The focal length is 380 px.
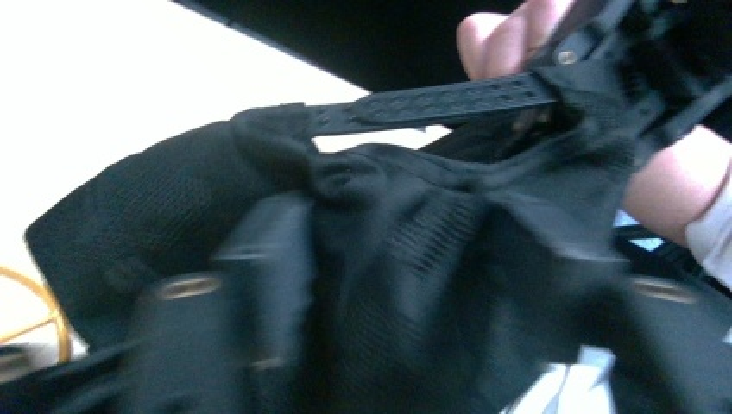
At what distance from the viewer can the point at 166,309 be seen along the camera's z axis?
0.063 metres

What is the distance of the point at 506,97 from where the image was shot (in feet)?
0.426

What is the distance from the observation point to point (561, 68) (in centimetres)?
13.3

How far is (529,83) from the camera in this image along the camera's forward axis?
0.131m

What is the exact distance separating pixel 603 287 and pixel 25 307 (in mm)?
308

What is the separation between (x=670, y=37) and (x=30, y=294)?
0.360 m

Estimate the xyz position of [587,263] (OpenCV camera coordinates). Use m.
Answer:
(0.040, 0.010, 0.067)

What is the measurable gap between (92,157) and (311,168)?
29.7 centimetres

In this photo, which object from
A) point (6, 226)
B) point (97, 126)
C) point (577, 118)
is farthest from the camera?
point (97, 126)

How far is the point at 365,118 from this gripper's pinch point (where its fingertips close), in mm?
41

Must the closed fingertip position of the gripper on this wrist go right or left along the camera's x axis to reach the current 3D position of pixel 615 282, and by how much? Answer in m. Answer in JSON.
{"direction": "right", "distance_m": 0.036}

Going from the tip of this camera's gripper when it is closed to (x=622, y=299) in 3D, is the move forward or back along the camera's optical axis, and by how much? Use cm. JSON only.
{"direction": "back", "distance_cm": 4.9}

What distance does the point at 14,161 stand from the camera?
0.297 meters

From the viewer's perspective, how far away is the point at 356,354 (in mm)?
91

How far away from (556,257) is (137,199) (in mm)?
109

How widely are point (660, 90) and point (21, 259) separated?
36.9 cm

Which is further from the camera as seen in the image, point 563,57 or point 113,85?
point 113,85

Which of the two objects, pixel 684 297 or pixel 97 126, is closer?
pixel 684 297

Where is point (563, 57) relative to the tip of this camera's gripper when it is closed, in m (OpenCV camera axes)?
(0.063, -0.062, 0.022)

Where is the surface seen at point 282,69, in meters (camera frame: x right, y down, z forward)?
(-0.110, -0.181, 0.491)

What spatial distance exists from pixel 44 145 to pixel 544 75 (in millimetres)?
381

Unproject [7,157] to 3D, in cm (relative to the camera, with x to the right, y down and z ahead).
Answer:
(-28.6, -4.0, 29.7)

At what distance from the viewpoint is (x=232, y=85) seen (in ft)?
1.442

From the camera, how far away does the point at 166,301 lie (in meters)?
0.065

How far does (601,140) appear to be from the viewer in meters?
0.123

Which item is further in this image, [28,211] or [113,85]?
[113,85]

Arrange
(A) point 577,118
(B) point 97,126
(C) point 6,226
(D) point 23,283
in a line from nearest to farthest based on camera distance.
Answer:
(A) point 577,118
(D) point 23,283
(C) point 6,226
(B) point 97,126
